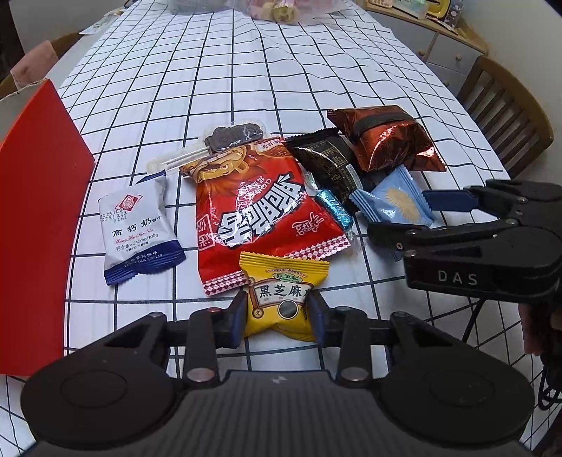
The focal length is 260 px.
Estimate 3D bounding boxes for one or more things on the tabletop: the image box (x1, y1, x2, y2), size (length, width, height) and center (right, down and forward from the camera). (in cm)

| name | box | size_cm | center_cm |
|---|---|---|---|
| white blue snack packet | [98, 171, 186, 285] | [7.5, 6.3, 1.9] | [-10.8, -0.2, 17.5] |
| red snack bag | [180, 138, 350, 295] | [9.8, 9.4, 3.2] | [-1.6, -1.4, 18.4] |
| black snack packet | [285, 128, 375, 214] | [7.3, 4.8, 3.1] | [4.1, -4.4, 20.5] |

